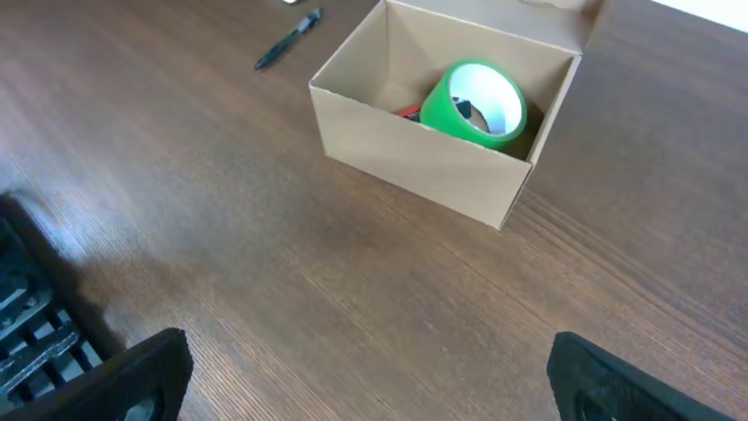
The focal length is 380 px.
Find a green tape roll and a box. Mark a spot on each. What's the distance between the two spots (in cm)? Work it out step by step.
Green tape roll: pixel (473, 81), depth ≈ 36.4 cm
Box: pixel (416, 34), depth ≈ 39.7 cm
Offset in the image plane ≈ 7.9 cm
Depth offset = 39.7 − 36.4 = 3.3 cm
Total distance = √(offset in the image plane² + depth offset²) = √(7.9² + 3.3²) = 8.6 cm
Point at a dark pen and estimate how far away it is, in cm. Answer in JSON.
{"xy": [310, 21], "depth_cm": 51.6}
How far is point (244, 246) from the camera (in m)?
0.35
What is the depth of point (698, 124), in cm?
40.5
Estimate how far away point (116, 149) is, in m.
0.42
